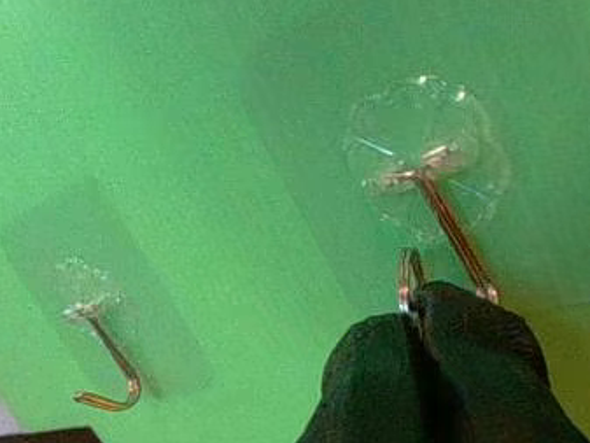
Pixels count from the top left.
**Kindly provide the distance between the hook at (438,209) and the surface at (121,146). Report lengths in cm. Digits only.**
6.1

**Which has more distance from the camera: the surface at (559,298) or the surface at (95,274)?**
surface at (95,274)

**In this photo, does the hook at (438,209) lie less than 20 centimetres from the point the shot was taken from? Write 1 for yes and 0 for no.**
1

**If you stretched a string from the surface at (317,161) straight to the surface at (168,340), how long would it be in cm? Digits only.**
6.4

